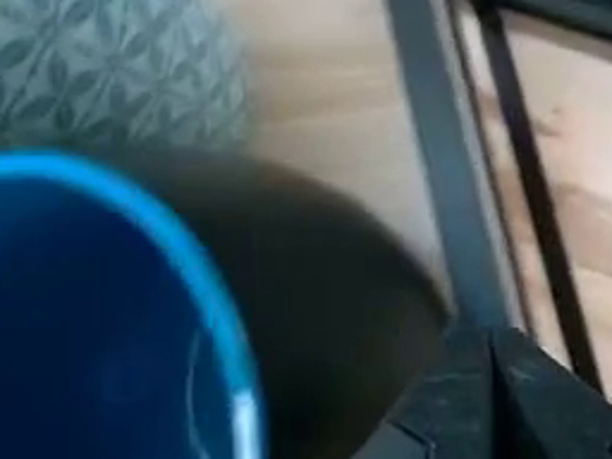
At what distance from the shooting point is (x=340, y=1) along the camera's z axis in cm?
21.1

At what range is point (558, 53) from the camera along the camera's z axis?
0.339m

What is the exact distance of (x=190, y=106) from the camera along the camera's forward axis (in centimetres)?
18.5

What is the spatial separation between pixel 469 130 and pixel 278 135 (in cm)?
6.3

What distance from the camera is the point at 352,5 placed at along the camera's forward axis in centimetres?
21.0

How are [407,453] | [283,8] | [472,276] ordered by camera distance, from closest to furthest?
[407,453], [472,276], [283,8]

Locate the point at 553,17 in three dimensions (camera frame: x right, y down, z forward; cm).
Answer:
(11.2, -9.5, 33.7)

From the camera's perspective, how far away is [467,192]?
6.60 inches

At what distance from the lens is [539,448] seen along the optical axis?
69 mm

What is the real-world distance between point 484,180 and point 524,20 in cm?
20.4

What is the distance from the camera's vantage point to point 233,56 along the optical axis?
0.684 feet

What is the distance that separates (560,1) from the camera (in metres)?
0.330

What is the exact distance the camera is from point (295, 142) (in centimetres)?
21.7

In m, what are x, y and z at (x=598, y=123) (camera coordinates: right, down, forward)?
(0.130, -0.047, 0.328)

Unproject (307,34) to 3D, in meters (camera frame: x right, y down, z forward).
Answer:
(0.001, -0.053, 0.214)

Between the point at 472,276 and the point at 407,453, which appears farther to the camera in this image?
the point at 472,276

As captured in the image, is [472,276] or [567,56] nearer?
[472,276]

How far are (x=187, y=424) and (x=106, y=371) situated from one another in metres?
0.022

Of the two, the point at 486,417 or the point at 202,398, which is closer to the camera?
the point at 486,417

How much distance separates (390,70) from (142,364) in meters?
0.097

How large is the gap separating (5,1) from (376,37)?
0.335 feet

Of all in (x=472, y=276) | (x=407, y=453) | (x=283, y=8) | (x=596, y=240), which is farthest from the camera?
(x=596, y=240)

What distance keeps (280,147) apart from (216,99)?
2.8 cm
